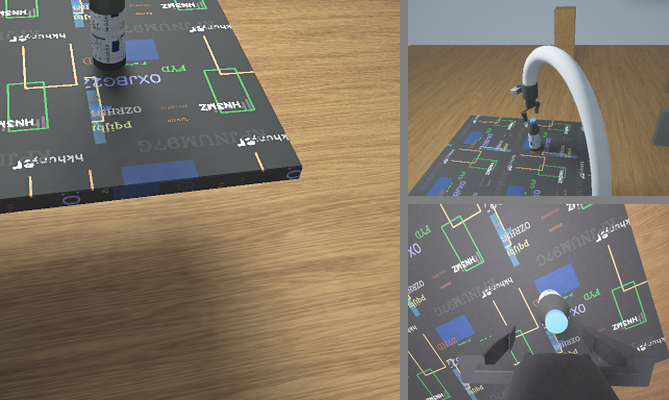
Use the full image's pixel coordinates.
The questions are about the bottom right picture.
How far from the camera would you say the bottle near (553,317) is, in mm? It's 152 mm away.
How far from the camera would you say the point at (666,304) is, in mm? It's 1066 mm away.
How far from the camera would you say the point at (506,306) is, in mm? It's 339 mm away.
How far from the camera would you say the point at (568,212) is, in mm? It's 286 mm away.
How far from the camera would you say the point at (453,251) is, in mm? It's 315 mm away.
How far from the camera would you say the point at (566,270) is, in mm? It's 313 mm away.
